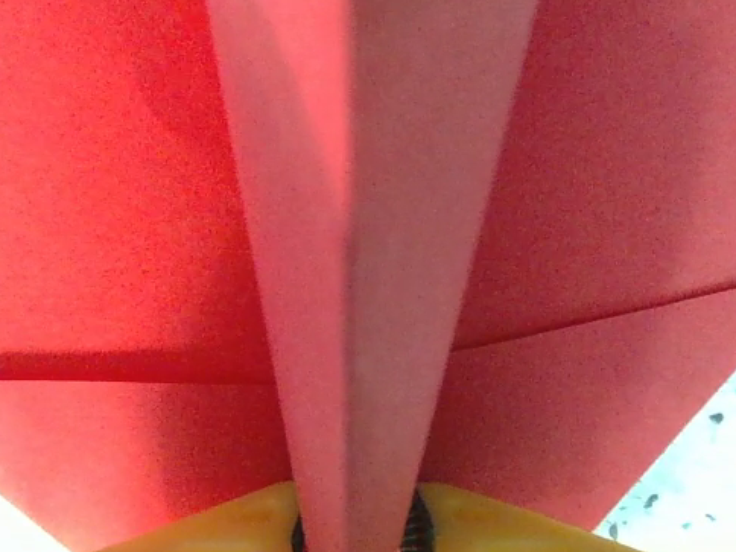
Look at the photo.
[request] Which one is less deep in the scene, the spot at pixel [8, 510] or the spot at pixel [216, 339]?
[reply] The spot at pixel [216, 339].
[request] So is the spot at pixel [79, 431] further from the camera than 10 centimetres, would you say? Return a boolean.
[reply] False
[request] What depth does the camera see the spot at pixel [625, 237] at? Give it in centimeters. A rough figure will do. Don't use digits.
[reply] Seven centimetres.
